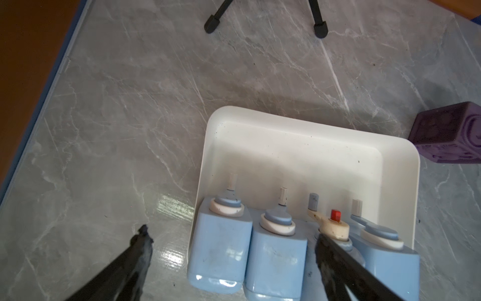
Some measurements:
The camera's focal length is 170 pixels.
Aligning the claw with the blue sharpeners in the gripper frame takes 1 inch to the left and 2 inches down.
